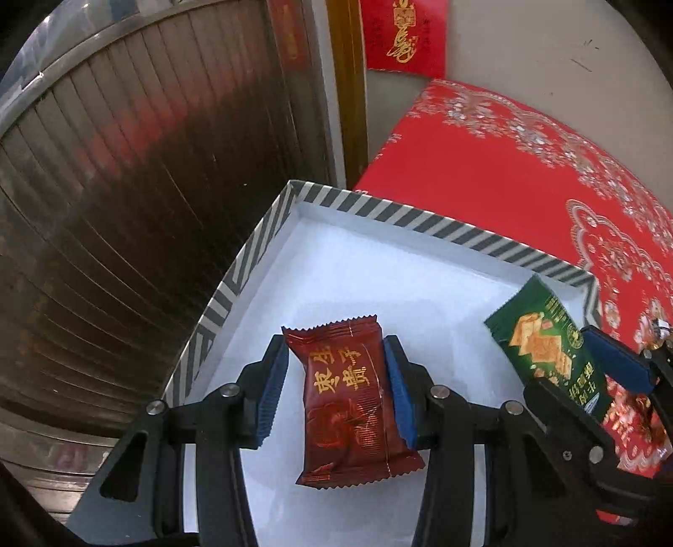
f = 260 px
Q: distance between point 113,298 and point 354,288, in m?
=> Straight line: 0.276 metres.
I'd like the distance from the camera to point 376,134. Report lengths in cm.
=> 58.6 centimetres or so.
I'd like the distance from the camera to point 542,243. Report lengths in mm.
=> Its depth is about 164 millimetres.
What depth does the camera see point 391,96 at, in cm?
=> I'd estimate 47.3 centimetres.
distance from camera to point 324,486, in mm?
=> Looks like 75 millimetres.
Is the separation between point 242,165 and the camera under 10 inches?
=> No.
